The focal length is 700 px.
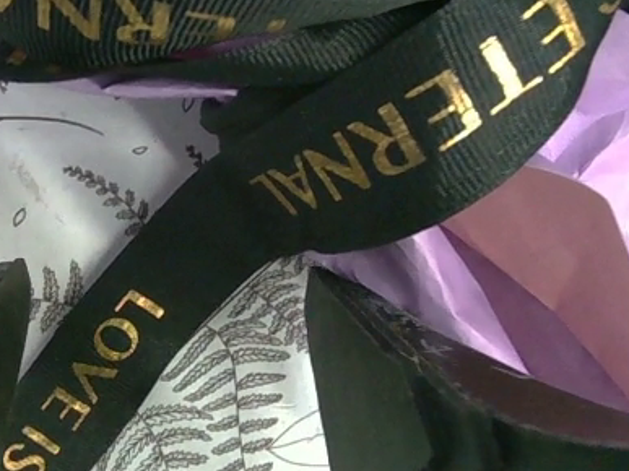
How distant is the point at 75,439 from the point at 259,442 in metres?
0.04

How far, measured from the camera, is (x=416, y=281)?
0.13 m

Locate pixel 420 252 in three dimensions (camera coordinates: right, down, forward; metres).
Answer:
(0.018, 0.003, 0.131)

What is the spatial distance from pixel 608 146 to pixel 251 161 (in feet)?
0.23

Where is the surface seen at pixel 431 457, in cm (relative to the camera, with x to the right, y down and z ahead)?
(1.3, 2.5, 8.4)

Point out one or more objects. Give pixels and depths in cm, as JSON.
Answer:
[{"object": "black ribbon", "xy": [394, 111], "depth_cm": 9.4}]

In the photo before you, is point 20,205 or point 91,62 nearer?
point 91,62

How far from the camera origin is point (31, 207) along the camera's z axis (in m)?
0.15

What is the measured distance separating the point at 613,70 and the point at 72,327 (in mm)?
117

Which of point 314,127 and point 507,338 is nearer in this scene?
point 314,127

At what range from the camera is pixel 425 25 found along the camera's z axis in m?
0.09

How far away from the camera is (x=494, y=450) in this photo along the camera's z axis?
0.226 feet

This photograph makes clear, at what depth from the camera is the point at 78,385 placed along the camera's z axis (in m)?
0.15

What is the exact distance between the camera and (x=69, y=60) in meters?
0.10

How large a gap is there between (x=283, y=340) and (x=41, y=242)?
60mm

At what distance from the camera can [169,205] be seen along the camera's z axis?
0.14m

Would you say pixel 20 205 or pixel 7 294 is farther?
pixel 20 205

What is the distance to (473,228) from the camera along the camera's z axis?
0.417 ft
